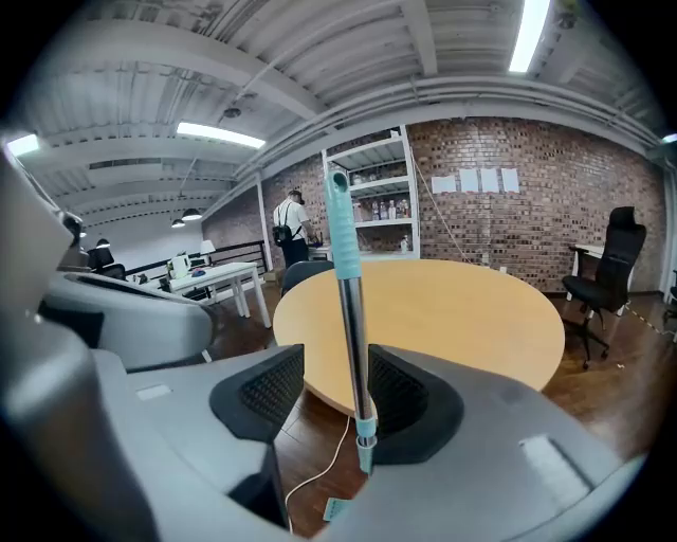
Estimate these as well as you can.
> Is it the case that the spot at (376, 150) lies farther from the camera than the spot at (293, 174)?
a) No
b) Yes
a
> Work out which of the spot at (471, 199) and the spot at (463, 274) is closer to the camera.
a) the spot at (471, 199)
b) the spot at (463, 274)
b
> Measured from the camera, is the spot at (249, 223) farther than the spot at (399, 240)?
a) Yes
b) No
a
> The spot at (471, 215) — depth?
a) 0.26 m
b) 1.59 m
c) 0.48 m
d) 0.87 m
b
